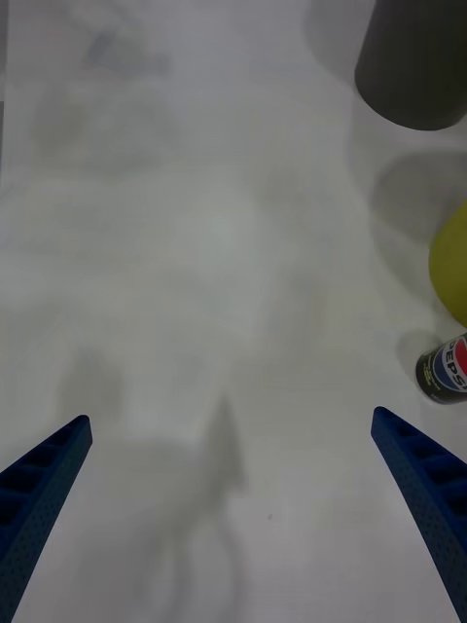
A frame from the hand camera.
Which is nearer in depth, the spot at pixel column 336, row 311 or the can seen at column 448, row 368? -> the can seen at column 448, row 368
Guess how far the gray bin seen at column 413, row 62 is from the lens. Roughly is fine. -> 402 mm
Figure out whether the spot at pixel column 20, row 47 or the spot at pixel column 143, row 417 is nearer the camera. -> the spot at pixel column 143, row 417
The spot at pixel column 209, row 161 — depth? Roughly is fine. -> 415 mm
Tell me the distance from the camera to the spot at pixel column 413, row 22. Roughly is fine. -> 374 mm
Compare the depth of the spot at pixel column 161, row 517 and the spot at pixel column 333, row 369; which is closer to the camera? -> the spot at pixel column 161, row 517
